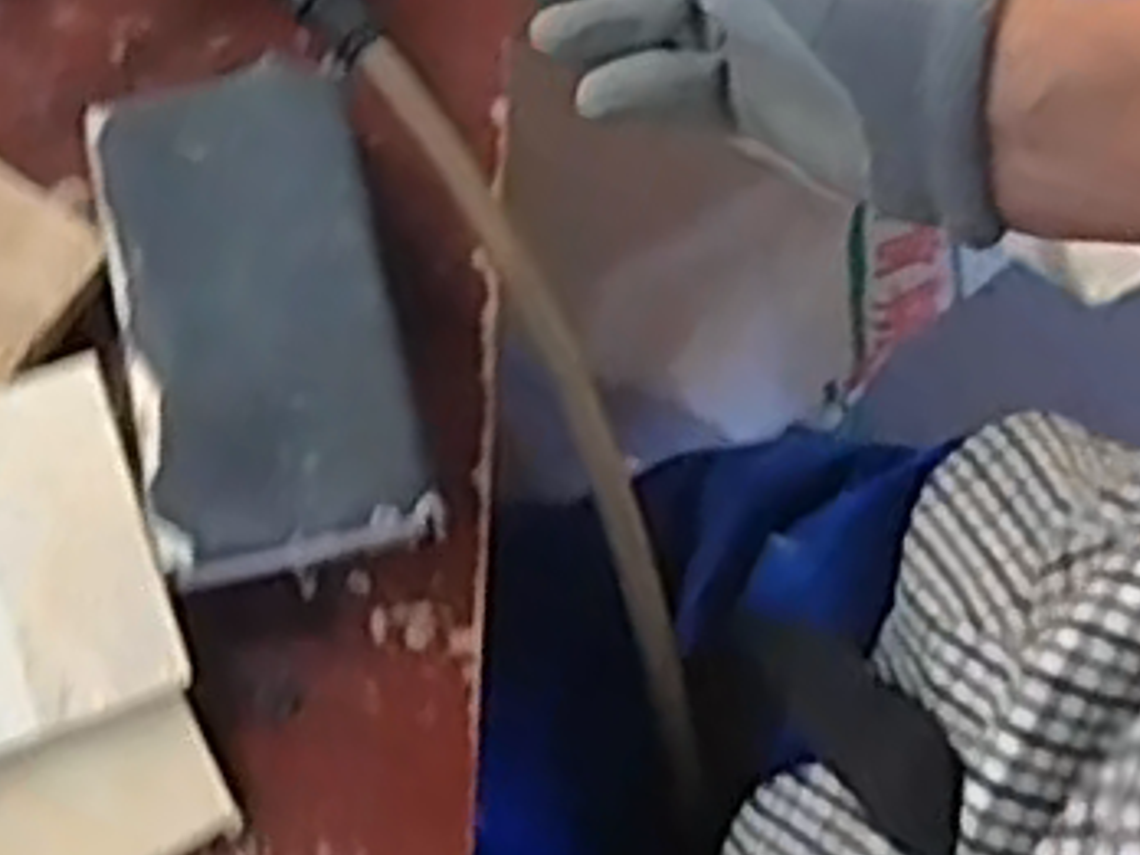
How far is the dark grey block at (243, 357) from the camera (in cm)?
51.4
